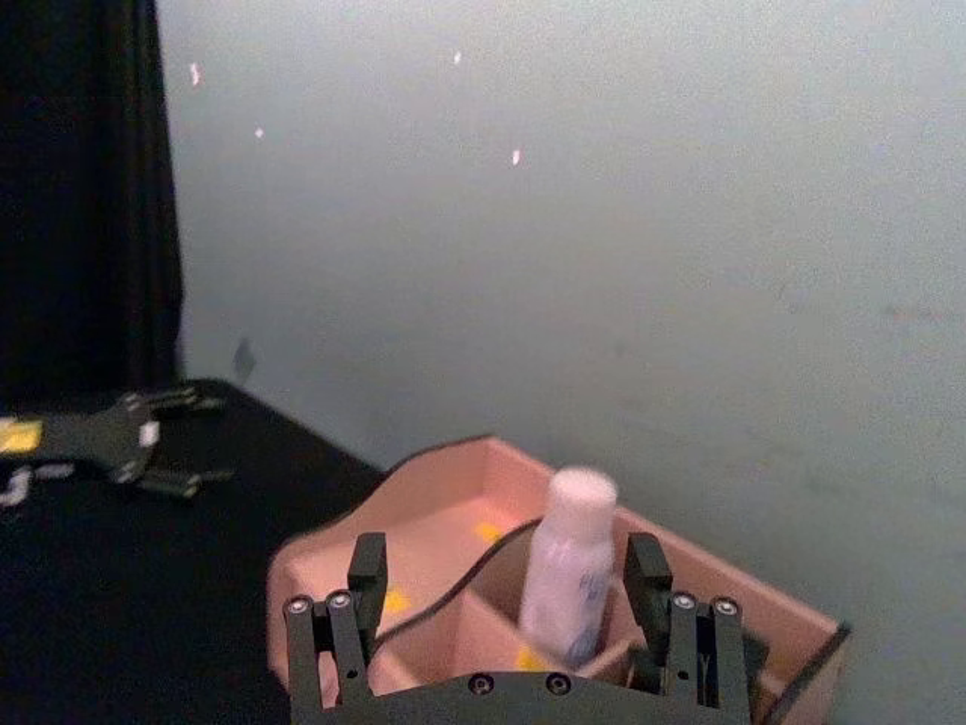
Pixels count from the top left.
Give me the width of the pale cap at (583, 502), please. I need it in millimeters. A rough figure will do. Answer: ~32 millimetres
Which would the camera see as farther away: the pale cap at (583, 502) or the tiered storage box at (453, 512)? Answer: the tiered storage box
